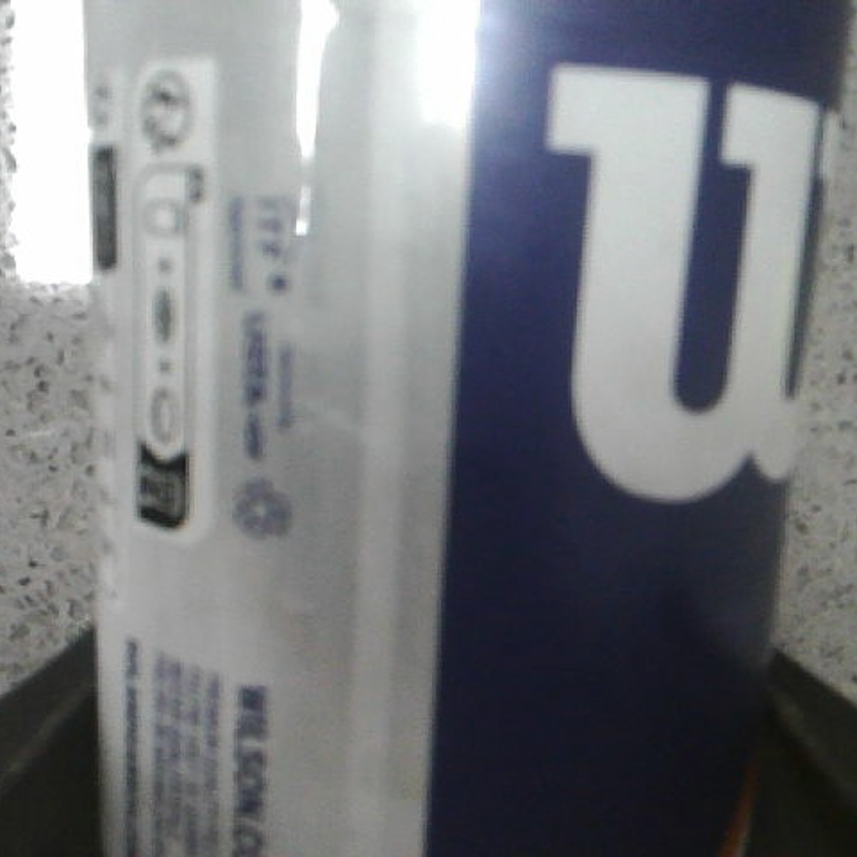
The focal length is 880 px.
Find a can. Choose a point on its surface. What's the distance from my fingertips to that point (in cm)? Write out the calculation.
Where the fingertips would meet: pixel (434, 649), depth ~ 11.7 cm
Can: pixel (456, 266), depth ~ 6.0 cm
Forward = object depth - fingertip depth = 6.0 - 11.7 = -5.7 cm
Right of the fingertips ~ 0.0 cm
Down from the fingertips ~ -4.2 cm
Straight-line distance = sqrt(forward**2 + right**2 + down**2) = sqrt((-5.7)**2 + 0.0**2 + (-4.2)**2) = 7.1 cm
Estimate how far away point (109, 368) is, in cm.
7.2
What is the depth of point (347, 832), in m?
0.067
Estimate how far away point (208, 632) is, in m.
0.068
